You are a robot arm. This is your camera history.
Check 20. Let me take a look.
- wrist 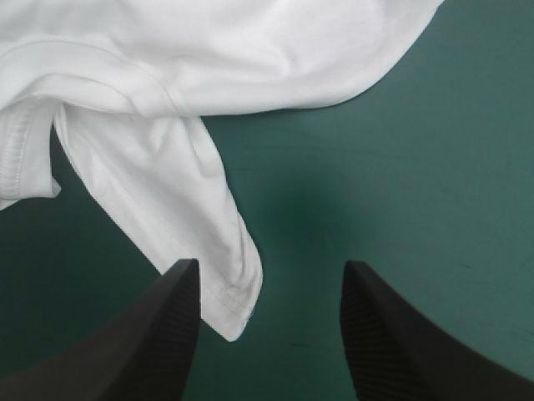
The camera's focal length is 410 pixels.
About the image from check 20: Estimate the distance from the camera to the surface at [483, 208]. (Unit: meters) 0.239
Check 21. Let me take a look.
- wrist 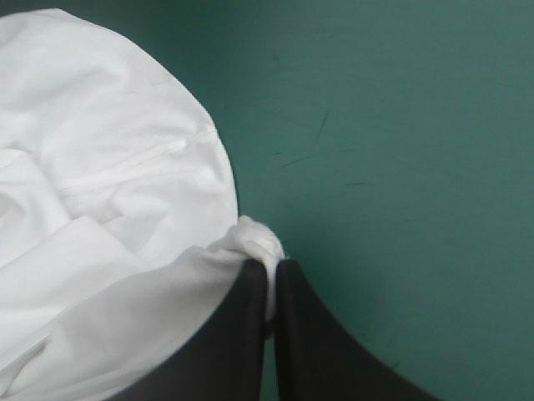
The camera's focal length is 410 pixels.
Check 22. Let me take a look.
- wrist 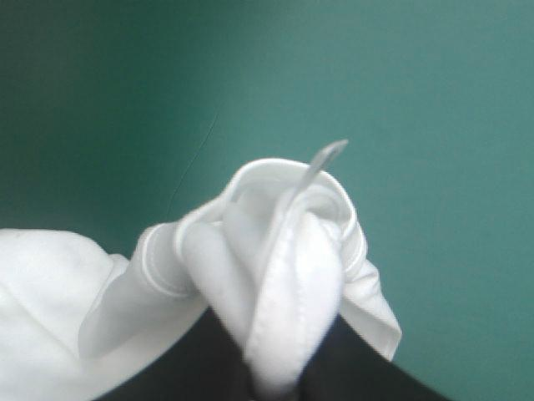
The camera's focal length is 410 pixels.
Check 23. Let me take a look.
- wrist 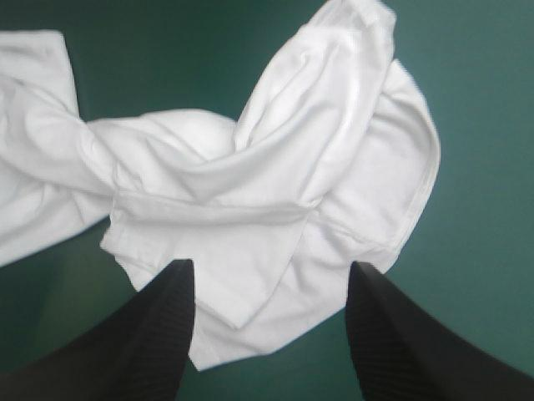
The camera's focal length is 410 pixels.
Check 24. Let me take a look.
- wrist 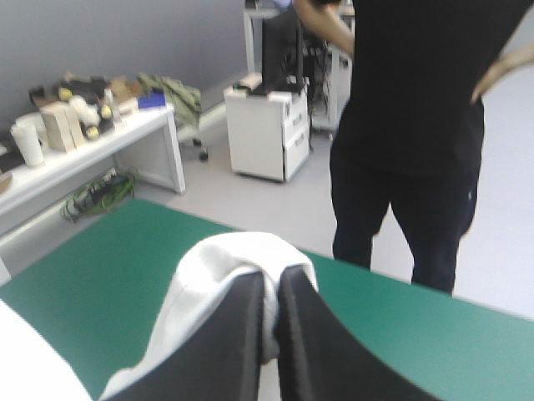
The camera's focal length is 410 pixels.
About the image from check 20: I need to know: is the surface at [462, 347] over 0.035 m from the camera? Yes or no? yes
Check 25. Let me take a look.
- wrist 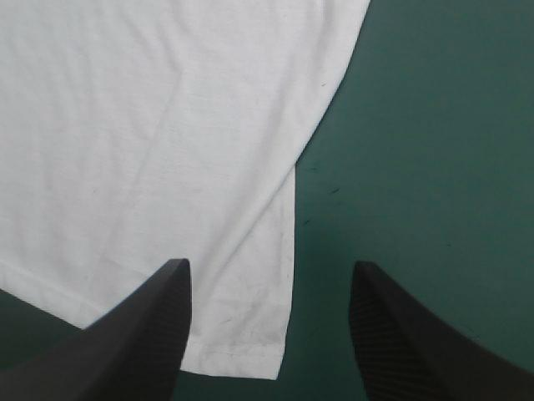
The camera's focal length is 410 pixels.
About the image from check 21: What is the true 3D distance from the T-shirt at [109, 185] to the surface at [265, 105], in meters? 0.114
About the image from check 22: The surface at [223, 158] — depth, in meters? 0.285
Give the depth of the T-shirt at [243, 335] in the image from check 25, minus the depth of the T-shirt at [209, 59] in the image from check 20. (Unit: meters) 0.053
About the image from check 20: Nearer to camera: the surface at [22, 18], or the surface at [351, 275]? surface at [351, 275]
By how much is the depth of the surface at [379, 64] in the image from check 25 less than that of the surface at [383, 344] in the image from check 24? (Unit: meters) 0.397
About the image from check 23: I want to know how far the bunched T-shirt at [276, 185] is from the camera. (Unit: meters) 0.384
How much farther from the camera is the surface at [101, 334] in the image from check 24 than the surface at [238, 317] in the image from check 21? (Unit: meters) 0.671
